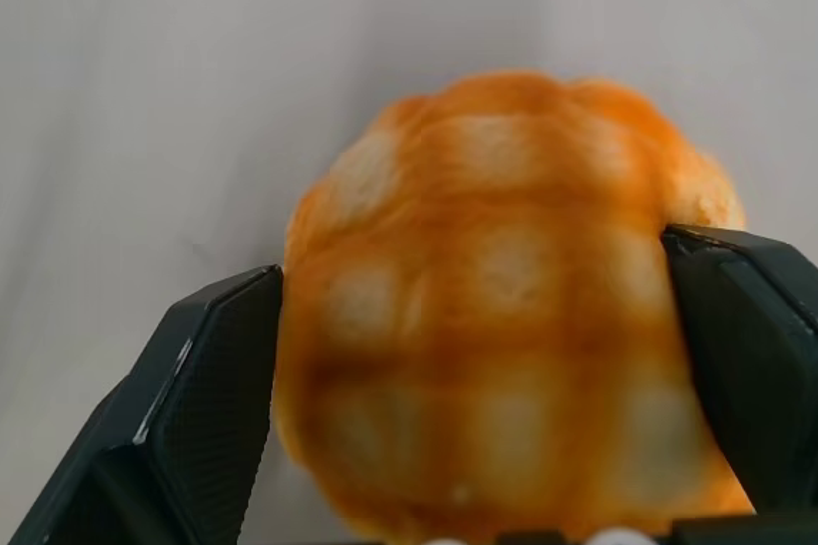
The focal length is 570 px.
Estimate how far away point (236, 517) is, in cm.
7.6
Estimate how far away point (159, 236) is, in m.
0.14
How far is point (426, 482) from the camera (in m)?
0.08
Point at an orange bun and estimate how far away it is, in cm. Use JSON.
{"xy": [500, 323], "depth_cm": 7.7}
